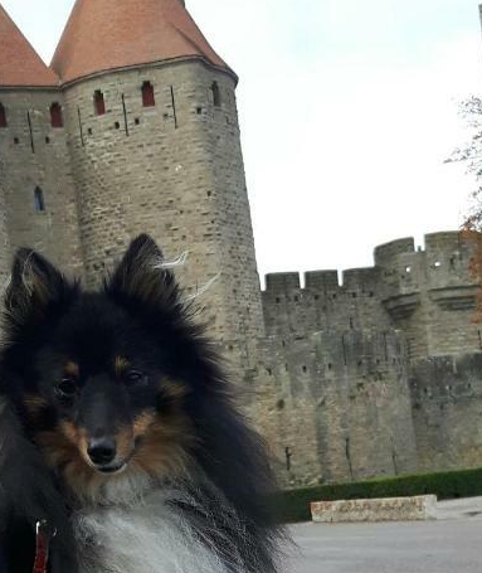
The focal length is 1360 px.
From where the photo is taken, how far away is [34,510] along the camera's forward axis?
2219 millimetres

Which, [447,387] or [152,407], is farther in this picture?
[447,387]

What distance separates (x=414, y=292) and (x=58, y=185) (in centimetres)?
1398

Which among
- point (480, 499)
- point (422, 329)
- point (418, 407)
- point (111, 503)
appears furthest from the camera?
point (422, 329)

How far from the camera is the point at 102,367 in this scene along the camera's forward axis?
2.41 metres

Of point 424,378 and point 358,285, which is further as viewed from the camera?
point 358,285

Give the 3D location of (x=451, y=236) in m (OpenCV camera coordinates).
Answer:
(7.90, -1.90, 51.30)

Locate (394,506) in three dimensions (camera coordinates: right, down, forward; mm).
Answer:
(2712, 3891, 24145)

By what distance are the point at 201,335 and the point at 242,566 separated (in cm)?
44

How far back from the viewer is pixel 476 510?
2431cm

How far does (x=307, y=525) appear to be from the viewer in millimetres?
26467

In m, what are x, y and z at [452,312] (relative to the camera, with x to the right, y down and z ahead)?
(7.92, 0.99, 51.13)

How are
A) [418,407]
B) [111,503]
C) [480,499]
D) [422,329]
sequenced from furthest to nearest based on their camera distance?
1. [422,329]
2. [418,407]
3. [480,499]
4. [111,503]

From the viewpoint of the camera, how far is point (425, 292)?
5097cm

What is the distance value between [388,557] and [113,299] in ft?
45.1

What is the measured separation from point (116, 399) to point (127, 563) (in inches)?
10.9

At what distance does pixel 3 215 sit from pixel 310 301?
1257 centimetres

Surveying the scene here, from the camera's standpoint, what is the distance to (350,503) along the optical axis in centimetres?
2602

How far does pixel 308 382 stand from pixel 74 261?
34.7 feet

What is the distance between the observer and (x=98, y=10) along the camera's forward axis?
160ft

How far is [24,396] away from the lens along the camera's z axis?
2.38 m

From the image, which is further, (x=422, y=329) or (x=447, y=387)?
(x=422, y=329)

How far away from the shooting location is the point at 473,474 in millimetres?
31970
